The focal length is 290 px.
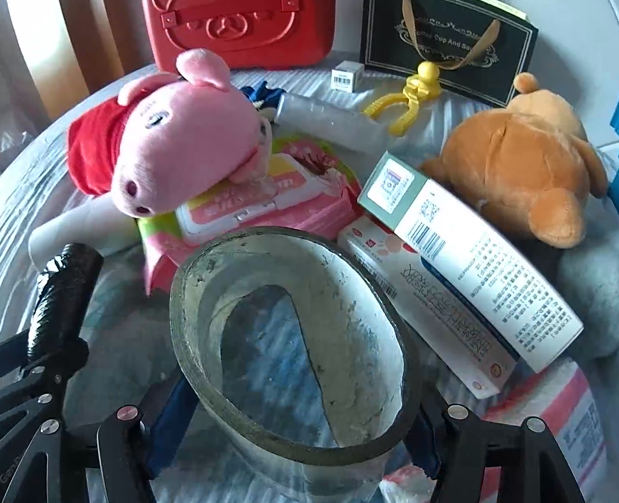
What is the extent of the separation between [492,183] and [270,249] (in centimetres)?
14.7

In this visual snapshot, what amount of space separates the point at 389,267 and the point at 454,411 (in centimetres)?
9.8

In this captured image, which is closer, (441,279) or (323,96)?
(441,279)

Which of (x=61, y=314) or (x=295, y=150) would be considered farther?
(x=295, y=150)

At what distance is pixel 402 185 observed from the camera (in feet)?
0.48

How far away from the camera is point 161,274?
14.8cm

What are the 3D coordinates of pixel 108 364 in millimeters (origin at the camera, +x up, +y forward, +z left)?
(-69, 143, 126)

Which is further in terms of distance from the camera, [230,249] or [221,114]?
[221,114]

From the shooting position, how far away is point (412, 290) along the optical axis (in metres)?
0.15

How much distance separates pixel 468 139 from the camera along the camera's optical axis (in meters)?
0.17

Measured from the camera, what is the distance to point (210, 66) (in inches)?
5.38

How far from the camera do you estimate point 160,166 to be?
12.9 centimetres

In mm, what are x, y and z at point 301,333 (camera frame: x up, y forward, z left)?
(-42, 148, 4)

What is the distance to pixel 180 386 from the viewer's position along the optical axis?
0.08 meters

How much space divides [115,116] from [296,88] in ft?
0.88

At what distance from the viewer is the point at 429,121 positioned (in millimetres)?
312

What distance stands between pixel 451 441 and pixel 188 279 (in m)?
0.11

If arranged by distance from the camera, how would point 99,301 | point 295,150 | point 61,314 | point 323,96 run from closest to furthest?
1. point 61,314
2. point 99,301
3. point 295,150
4. point 323,96

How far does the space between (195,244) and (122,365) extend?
0.09 meters

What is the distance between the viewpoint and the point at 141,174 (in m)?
0.12

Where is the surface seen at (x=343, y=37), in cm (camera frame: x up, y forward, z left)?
(43.8, 47.8, -7.6)

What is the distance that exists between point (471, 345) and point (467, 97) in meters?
0.44

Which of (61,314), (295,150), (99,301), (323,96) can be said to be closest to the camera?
(61,314)
